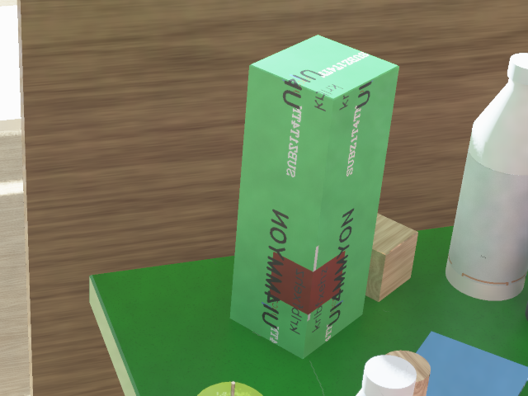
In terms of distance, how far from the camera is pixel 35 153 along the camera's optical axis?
1160mm

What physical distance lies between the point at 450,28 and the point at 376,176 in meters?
0.438

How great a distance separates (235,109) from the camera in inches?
47.73

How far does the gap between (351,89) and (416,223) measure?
613 millimetres

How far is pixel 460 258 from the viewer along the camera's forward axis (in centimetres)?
96.5

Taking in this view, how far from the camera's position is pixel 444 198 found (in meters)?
1.373

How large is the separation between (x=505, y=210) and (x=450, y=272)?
87mm

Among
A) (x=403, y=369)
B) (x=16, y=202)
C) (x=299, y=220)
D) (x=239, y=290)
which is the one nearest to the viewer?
(x=403, y=369)

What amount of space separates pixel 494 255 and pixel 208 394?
298mm

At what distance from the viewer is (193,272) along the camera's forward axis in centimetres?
97.1

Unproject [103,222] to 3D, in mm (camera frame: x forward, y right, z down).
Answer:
(1228, -167, 25)

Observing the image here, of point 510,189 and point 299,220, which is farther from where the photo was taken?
point 510,189

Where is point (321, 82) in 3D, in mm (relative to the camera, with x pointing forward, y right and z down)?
(793, 39, -78)

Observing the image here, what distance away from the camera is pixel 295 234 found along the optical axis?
0.840 m

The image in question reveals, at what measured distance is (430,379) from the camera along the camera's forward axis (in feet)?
2.855

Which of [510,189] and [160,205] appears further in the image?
[160,205]

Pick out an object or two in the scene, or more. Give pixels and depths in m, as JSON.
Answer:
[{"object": "box", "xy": [309, 190], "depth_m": 0.815}]

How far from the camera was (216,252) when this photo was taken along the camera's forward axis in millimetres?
1300
